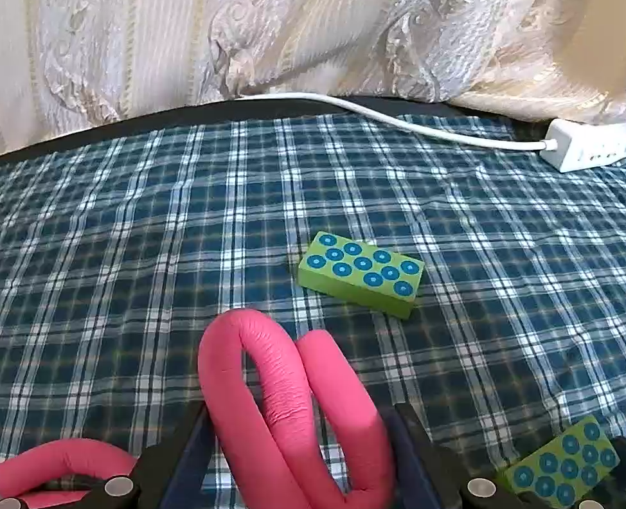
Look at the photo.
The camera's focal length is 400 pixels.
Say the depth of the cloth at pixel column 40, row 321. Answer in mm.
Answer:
around 183 millimetres
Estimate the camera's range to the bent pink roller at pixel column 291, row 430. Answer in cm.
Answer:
around 10.2 centimetres
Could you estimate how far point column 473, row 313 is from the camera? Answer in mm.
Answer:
around 196 millimetres
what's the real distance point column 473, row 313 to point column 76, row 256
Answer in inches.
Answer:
around 9.4 inches
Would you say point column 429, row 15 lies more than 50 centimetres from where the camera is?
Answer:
no
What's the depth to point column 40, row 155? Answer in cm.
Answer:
around 32.5 centimetres
